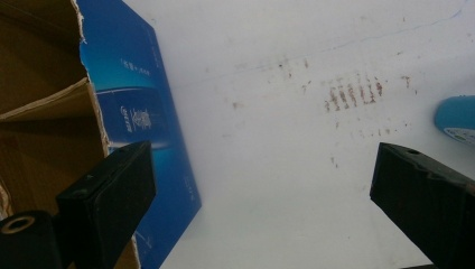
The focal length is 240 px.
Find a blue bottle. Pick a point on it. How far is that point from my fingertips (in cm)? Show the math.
Where the fingertips would meet: at (258, 150), depth: about 11.4 cm
Blue bottle: at (456, 110), depth: about 26.5 cm
Ahead = object depth - fingertip depth = 26.5 - 11.4 = 15.1 cm
Right of the fingertips: about 23.1 cm
Down from the fingertips: about -3.4 cm
Straight-line distance = sqrt(ahead^2 + right^2 + down^2) = sqrt(15.1^2 + 23.1^2 + (-3.4)^2) = 27.8 cm
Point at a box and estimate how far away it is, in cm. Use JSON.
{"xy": [66, 124], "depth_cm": 25.4}
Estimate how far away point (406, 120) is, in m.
0.301
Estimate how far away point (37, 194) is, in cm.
20.7
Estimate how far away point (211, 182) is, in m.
0.330
